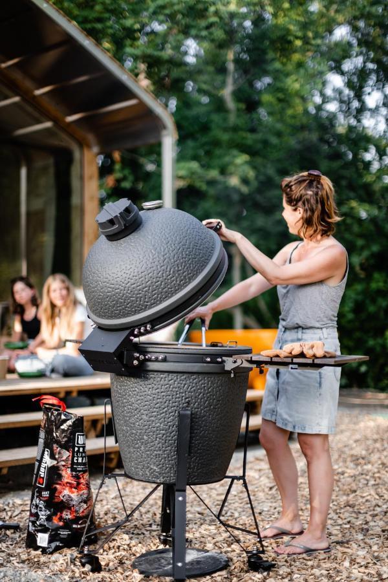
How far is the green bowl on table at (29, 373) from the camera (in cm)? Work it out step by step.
Edges: (18, 376), (45, 372)
True span ≈ 20.4 cm
Span in the image = √((45 − 18)² + (376 − 372)²) = 27 px
Focal length ≈ 650 px
Depth = focal length × true span / span in the image = 650 × 20.4 / 27 = 491.1 cm
